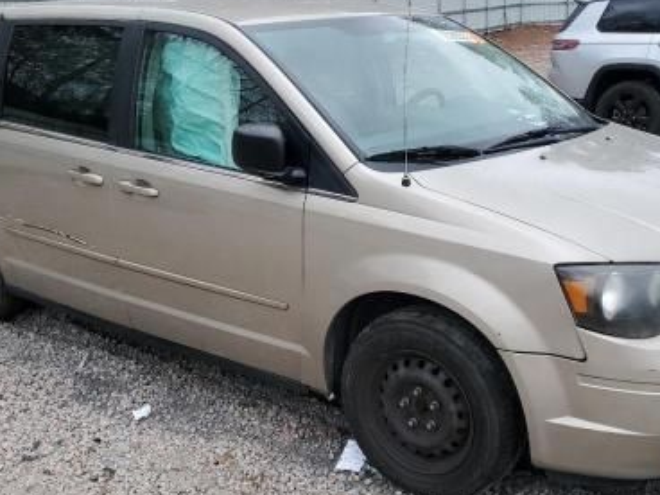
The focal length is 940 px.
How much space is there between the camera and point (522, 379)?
300 cm

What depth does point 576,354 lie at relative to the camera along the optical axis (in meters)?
2.90

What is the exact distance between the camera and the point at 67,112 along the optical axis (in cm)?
445

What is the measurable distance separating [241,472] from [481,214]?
143 centimetres

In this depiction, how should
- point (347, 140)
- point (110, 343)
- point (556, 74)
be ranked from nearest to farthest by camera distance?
point (347, 140) < point (110, 343) < point (556, 74)

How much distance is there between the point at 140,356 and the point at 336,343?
1.64 meters

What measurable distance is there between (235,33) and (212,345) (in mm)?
1299

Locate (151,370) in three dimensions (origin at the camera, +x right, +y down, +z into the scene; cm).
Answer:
(-88, 61, 466)

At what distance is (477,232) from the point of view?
3.07 m

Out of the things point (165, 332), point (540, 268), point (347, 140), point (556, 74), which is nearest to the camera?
point (540, 268)

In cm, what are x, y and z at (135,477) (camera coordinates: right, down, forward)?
(-76, 90, 369)

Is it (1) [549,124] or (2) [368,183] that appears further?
(1) [549,124]

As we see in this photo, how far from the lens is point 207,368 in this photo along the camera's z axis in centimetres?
463

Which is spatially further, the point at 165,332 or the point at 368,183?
the point at 165,332

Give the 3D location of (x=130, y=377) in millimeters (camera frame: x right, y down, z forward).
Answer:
(-972, 633, 4600)

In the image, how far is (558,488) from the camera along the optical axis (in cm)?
344

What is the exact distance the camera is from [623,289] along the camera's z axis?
9.43ft

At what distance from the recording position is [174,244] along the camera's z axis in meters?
3.95

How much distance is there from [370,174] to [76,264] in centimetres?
181

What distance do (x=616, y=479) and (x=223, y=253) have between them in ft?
5.62

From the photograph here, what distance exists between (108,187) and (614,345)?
2.35 meters

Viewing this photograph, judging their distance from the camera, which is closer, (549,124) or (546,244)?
(546,244)

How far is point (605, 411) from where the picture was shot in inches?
114
